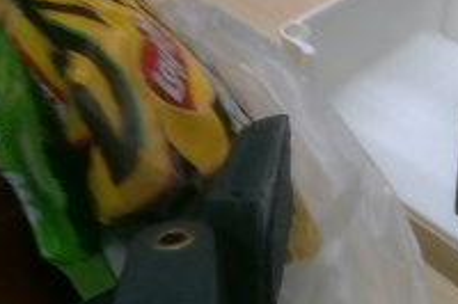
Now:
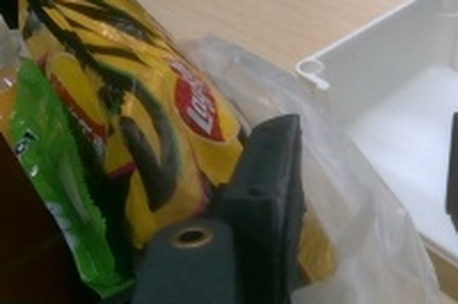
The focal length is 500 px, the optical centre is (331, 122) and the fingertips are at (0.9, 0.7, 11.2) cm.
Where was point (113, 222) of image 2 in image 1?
[75, 196]
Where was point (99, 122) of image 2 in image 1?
[59, 86]
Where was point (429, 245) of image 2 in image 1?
[411, 215]
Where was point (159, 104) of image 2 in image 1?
[120, 69]
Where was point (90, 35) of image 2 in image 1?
out of view
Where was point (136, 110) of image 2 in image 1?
[90, 76]
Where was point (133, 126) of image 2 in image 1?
[86, 94]
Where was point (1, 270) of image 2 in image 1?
out of view
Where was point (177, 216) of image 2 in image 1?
[142, 190]
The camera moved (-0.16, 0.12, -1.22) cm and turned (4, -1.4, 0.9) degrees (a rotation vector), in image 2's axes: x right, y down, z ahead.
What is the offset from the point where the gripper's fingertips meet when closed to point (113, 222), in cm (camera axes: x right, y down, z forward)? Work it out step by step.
Match in image 1: (75, 196)
Lens distortion: small
Without the rotation = (75, 196) rotated by (-4, 1.4, -0.9) degrees = (88, 235)
Parallax in x = 88 - 113 = -25 px
Pixels from centre = 88 - 331 = -243 px
Depth = (focal length * move right - pixels from centre * move ahead) / parallax = (500 * (-0.16) - (-243) * (-1.22)) / (-25) = (-80 - 296.46) / (-25) = -376.46 / (-25) = 15.1 cm
Right of the camera = (x - centre x) * depth / focal length = (113 - 331) * 15.1 / 500 = -6.6 cm
Down from the camera = (y - centre y) * depth / focal length = (222 - 122) * 15.1 / 500 = 3.0 cm
Offset = (right, down, depth) - fingertips = (-6.6, 3.0, 15.1) - (0.9, 0.7, 11.2) = (-7.5, 2.3, 3.9) cm
If I closed now, would that point be between the fingertips? no
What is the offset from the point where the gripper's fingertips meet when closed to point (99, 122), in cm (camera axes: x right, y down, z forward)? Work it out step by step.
Match in image 1: (59, 86)
Lens distortion: small
Without the rotation = (59, 86) rotated by (-4, 1.4, -0.9) degrees = (75, 125)
Parallax in x = 75 - 99 = -24 px
Pixels from centre = 75 - 331 = -256 px
Depth = (focal length * move right - pixels from centre * move ahead) / parallax = (500 * (-0.16) - (-256) * (-1.22)) / (-24) = (-80 - 312.32) / (-24) = -392.32 / (-24) = 16.3 cm
Right of the camera = (x - centre x) * depth / focal length = (99 - 331) * 16.3 / 500 = -7.6 cm
Down from the camera = (y - centre y) * depth / focal length = (122 - 122) * 16.3 / 500 = 0.0 cm
Offset = (right, down, depth) - fingertips = (-7.6, 0.0, 16.3) - (0.9, 0.7, 11.2) = (-8.5, -0.7, 5.1) cm
If I closed now, would that point be between the fingertips? no
